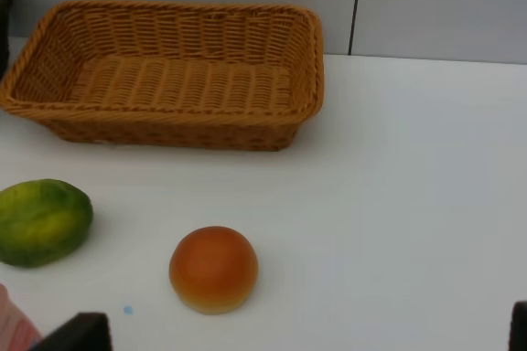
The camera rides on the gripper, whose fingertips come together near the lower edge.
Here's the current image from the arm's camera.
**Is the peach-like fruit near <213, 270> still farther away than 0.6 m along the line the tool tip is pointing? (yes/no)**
no

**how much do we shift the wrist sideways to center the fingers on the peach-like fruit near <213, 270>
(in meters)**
left: 0.058 m

